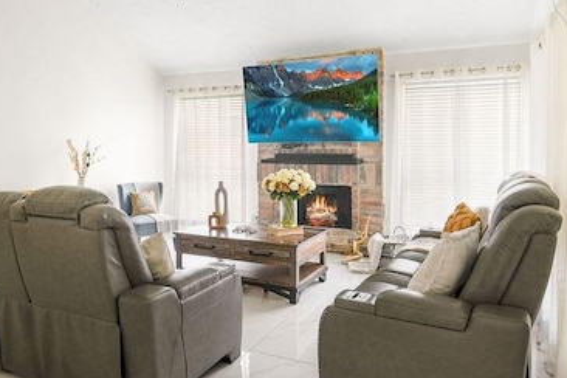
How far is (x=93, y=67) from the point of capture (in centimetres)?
596

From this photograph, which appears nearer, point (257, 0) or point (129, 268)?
point (129, 268)

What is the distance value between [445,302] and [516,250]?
375mm

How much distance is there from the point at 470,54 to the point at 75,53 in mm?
4971

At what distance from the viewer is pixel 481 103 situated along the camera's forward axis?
5.57 meters

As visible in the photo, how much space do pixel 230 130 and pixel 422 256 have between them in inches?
160

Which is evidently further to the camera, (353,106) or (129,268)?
(353,106)

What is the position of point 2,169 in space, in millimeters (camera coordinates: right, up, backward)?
(-3107, 213, -4792)

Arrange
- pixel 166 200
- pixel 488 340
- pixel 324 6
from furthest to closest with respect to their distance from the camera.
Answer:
1. pixel 166 200
2. pixel 324 6
3. pixel 488 340

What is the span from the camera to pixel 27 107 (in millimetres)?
5076

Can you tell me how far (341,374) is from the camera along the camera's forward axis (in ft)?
7.21

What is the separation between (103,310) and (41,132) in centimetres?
396

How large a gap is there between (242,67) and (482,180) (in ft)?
11.9

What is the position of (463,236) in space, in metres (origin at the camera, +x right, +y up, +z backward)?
(0.89, -0.23, -2.26)

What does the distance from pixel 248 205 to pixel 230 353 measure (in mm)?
4096

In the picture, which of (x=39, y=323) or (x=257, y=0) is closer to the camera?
(x=39, y=323)

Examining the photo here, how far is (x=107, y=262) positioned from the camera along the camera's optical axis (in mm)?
2051

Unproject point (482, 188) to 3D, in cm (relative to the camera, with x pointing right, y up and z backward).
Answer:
(242, 1, -561)

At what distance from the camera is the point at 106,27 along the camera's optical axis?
6111 mm

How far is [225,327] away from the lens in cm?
270

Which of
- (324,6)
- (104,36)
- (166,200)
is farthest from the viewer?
(166,200)

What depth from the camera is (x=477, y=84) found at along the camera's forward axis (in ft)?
18.3

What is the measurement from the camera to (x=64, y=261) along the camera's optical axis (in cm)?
212
